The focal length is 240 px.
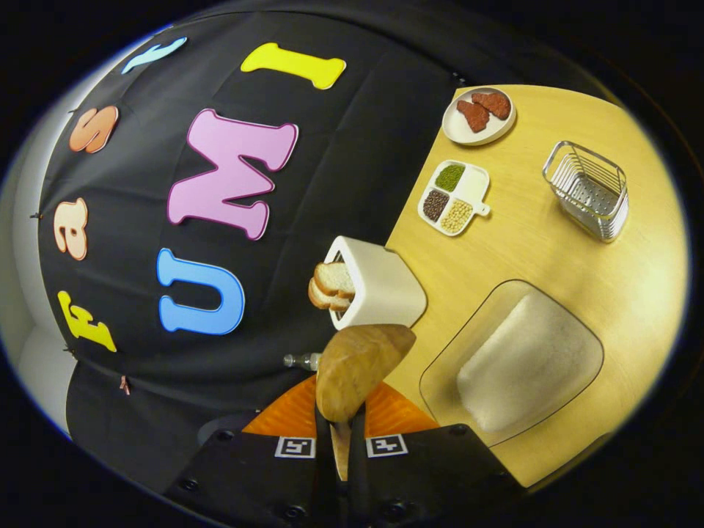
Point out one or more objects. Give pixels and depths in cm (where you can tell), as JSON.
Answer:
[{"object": "spoon", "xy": [356, 370], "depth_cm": 8.3}, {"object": "holder", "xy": [589, 189]}, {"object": "toaster", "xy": [372, 291], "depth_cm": 39.0}, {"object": "rice dish", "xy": [519, 363], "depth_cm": 23.3}]

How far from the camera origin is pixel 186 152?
440 millimetres

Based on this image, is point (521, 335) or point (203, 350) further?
point (203, 350)

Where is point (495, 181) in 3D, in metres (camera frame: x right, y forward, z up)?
(0.260, 0.342, 0.169)

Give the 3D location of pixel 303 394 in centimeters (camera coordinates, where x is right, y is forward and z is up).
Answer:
(-2.3, 9.8, -7.4)

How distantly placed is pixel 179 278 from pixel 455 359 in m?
0.742

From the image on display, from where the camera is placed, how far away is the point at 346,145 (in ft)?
1.886

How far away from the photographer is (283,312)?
0.731 m

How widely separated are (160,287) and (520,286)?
89.1 centimetres

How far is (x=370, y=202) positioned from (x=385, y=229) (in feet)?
0.367

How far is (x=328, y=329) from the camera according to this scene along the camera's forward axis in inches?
32.32

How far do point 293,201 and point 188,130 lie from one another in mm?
399

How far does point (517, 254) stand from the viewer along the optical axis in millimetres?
295

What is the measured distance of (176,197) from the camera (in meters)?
0.478

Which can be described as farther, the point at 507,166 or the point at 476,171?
the point at 476,171

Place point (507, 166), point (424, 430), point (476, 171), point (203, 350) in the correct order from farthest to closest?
1. point (203, 350)
2. point (476, 171)
3. point (507, 166)
4. point (424, 430)

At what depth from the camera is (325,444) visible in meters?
0.060

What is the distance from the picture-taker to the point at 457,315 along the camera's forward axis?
0.375 metres
